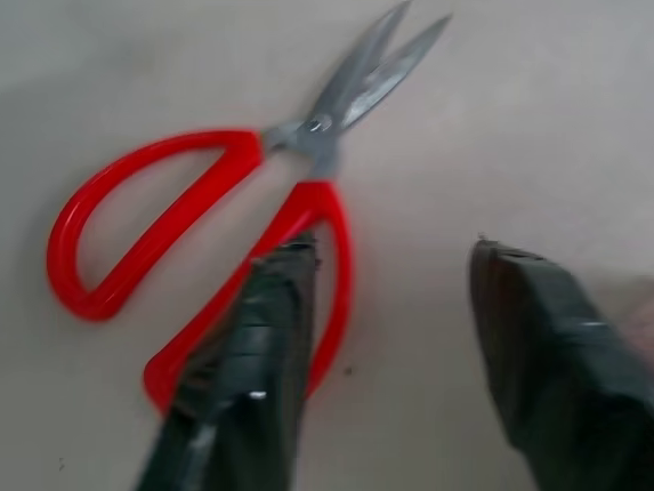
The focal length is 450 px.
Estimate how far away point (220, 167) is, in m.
0.148
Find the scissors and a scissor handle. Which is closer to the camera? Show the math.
Scissors: at (365, 78), depth ≈ 16.0 cm
Scissor handle: at (312, 202), depth ≈ 14.0 cm
Comparison: 14.0 < 16.0
Closer: scissor handle
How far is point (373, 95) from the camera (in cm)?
15.7
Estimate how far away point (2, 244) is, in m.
0.148
